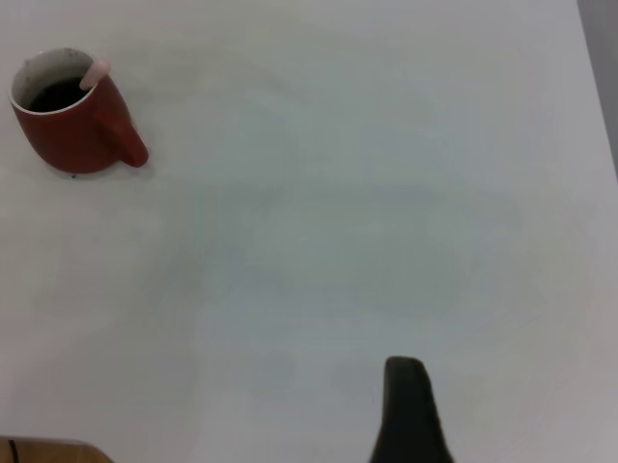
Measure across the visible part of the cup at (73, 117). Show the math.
Physical size ≈ 9.5 cm
Edge pixels: (29, 140), (120, 94)
Size in the image = √((120 - 29)² + (140 - 94)²) = 102 px
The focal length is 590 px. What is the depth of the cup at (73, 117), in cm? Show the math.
Depth = focal length × physical size / size in the image = 590 × 9.5 / 102 = 55.0 cm
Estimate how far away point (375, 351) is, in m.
0.490
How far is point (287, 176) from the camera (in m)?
0.575
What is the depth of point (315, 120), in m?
0.609
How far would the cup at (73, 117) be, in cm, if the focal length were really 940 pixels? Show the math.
Depth = focal length × physical size / size in the image = 940 × 9.5 / 102 = 87.5 cm
